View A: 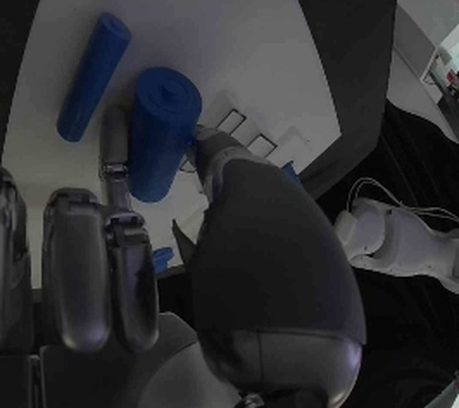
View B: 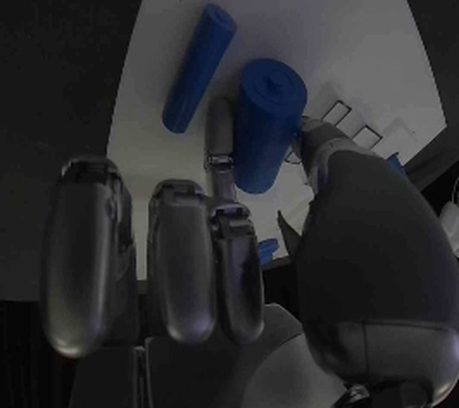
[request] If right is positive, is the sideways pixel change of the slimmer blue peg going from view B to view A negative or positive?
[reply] Negative
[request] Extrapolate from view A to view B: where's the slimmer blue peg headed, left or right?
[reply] Right
